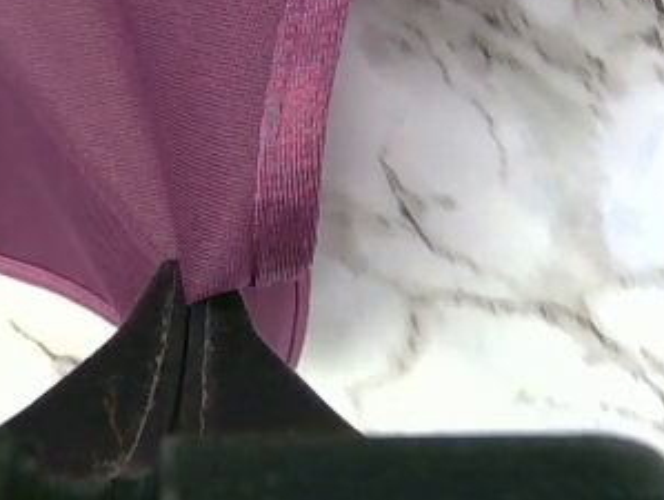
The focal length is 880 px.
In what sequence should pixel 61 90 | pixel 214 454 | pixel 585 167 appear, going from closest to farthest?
pixel 214 454 → pixel 61 90 → pixel 585 167

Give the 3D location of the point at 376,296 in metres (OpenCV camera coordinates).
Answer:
(0.010, 0.011, 0.219)

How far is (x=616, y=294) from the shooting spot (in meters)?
0.20

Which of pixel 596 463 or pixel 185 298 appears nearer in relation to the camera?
pixel 596 463

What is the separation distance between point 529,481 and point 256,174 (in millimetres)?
99

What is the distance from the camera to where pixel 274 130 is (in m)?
0.13

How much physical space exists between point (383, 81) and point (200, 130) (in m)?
0.07

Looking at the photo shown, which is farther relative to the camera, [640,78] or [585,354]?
[585,354]

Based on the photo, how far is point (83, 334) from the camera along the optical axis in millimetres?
267

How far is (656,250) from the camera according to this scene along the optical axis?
18.8cm

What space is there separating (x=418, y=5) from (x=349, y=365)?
98 mm

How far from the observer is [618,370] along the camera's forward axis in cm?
20.5

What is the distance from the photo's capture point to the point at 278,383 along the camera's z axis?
0.310ft

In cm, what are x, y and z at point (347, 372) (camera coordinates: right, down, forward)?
(0.3, 3.1, 23.5)

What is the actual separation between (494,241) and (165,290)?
0.09m

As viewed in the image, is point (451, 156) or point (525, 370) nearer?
point (451, 156)

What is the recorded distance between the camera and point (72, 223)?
232 mm

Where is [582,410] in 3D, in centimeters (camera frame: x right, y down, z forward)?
(5.8, 3.6, 21.4)

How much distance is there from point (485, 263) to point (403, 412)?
52 mm

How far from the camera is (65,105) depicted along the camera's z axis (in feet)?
0.51

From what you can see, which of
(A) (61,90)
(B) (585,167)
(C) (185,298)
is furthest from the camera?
(B) (585,167)

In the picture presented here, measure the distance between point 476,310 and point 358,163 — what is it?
4.4cm

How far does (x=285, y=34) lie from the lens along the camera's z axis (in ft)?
0.42
